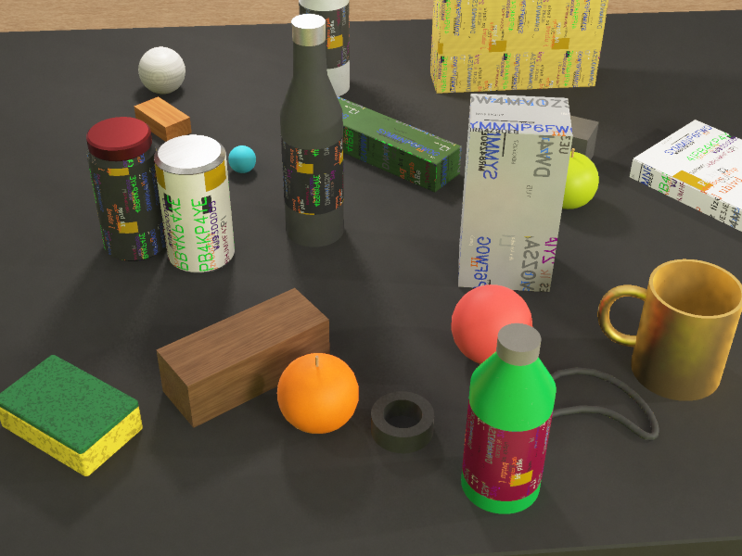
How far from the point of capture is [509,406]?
733mm

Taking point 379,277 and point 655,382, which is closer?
point 655,382

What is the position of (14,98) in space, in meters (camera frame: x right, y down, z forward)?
(-0.439, -0.221, 1.291)

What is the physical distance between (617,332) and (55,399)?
0.479m

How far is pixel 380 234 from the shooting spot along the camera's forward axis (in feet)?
3.536

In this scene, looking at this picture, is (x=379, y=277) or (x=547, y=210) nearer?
(x=547, y=210)

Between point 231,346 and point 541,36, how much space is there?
623 millimetres

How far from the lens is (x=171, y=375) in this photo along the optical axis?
2.829 ft

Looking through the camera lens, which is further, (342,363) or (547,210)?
(547,210)

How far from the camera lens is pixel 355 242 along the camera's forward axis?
3.502ft

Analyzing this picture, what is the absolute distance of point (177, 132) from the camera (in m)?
1.217

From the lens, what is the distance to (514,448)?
0.754 m

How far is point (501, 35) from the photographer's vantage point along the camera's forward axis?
1.269m

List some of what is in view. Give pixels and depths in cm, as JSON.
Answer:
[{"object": "box", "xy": [513, 190], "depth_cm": 93.8}]

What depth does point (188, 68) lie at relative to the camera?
135.7 centimetres

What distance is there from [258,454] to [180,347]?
11.1 centimetres

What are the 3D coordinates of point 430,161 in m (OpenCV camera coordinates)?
(0.064, -0.124, 1.119)

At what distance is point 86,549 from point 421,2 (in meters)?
3.085
